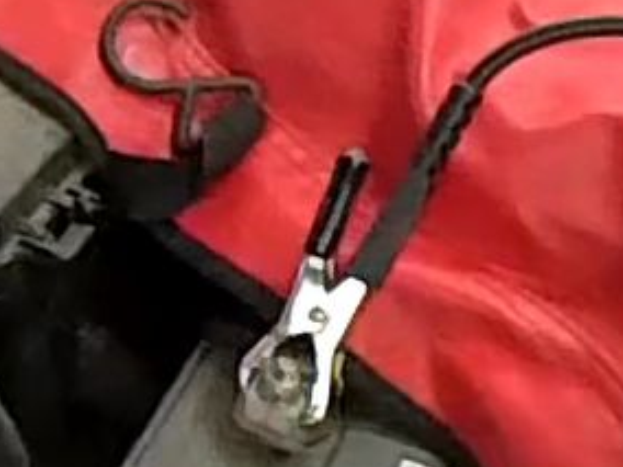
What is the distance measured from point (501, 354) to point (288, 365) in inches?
2.39

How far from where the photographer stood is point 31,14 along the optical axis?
47.7 cm

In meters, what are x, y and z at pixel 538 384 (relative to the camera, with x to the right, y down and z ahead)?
(0.062, 0.041, 0.402)

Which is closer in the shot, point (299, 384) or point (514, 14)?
point (299, 384)

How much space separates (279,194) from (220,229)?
2.1 cm

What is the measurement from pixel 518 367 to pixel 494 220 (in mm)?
44

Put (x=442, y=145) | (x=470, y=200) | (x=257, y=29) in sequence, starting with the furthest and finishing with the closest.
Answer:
1. (x=257, y=29)
2. (x=470, y=200)
3. (x=442, y=145)

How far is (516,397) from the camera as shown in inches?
15.92

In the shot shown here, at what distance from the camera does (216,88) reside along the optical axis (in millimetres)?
464

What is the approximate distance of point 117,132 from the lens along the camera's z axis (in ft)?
1.482

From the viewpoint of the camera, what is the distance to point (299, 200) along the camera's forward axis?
1.441ft

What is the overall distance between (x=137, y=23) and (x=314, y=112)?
6.6 cm

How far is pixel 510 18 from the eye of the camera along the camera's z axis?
0.446 meters

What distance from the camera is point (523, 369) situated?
0.405 m

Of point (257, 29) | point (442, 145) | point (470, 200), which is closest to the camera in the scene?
point (442, 145)

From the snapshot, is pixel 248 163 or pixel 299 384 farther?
pixel 248 163

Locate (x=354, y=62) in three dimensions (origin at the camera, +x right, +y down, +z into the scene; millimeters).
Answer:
(13, -54, 453)

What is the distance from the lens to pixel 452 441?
0.411m

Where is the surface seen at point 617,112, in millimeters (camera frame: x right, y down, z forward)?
(84, -34, 408)

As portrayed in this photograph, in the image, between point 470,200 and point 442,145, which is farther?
point 470,200

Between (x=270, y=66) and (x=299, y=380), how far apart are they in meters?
0.122

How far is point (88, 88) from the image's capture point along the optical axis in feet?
1.491
